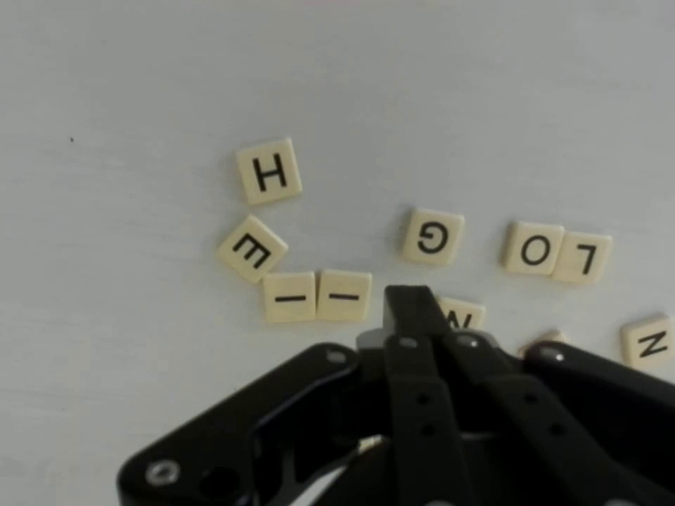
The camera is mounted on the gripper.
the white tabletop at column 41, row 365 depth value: 190 millimeters.
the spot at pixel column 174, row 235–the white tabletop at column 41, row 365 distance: 74 millimeters.
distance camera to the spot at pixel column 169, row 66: 159 millimeters.
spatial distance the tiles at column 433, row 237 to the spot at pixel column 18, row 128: 142 millimeters.
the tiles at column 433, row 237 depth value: 187 millimeters.
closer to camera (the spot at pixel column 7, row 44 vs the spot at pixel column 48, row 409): The spot at pixel column 7, row 44.
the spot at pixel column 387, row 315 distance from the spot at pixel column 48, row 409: 140 millimeters.
